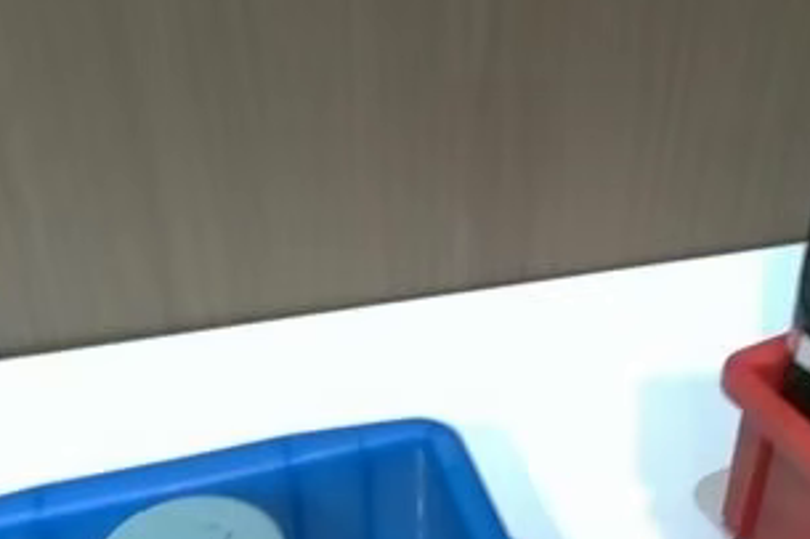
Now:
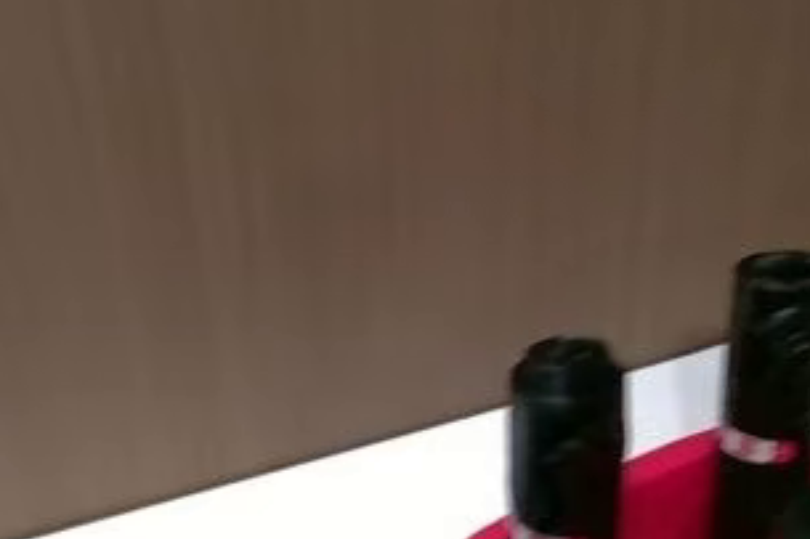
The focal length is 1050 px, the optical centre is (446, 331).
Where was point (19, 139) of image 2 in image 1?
out of view
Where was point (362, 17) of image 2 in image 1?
out of view
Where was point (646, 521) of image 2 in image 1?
out of view
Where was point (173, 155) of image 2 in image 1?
out of view
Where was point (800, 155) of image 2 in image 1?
out of view
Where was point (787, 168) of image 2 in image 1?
out of view
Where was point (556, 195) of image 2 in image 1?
out of view
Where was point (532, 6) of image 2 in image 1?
out of view
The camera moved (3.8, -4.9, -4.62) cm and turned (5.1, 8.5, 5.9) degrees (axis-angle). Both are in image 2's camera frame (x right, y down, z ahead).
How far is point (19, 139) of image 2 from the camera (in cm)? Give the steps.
In image 1: out of view, so can't triangulate
Depth by eye: about 44.1 cm
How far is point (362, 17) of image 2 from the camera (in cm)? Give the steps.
In image 1: out of view, so can't triangulate
Depth by eye: about 48.5 cm
